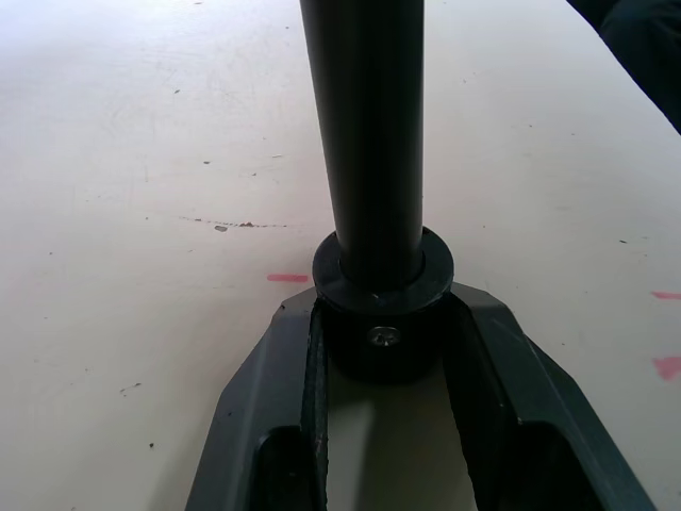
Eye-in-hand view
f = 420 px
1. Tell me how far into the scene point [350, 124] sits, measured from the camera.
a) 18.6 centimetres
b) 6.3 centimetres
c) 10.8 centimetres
b) 6.3 centimetres
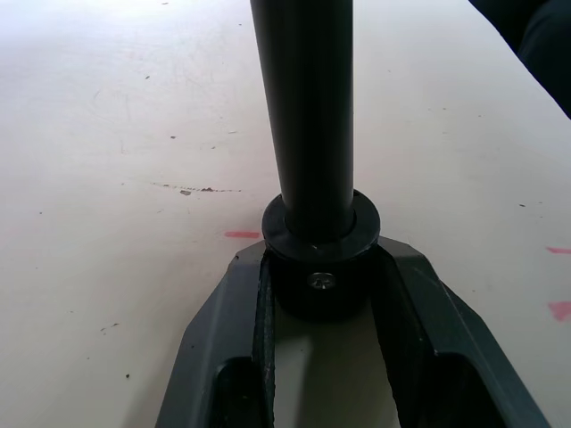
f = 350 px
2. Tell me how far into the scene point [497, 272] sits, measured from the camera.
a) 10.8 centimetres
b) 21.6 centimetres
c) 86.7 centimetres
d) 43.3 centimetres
a) 10.8 centimetres
